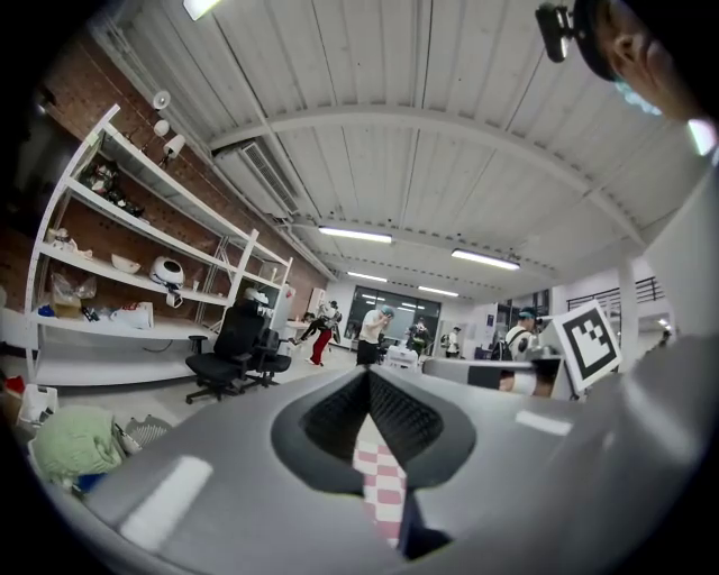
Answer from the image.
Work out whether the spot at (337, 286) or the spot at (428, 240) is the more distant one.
The spot at (337, 286)
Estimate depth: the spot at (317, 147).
About 1.53 m
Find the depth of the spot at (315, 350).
About 3.54 m
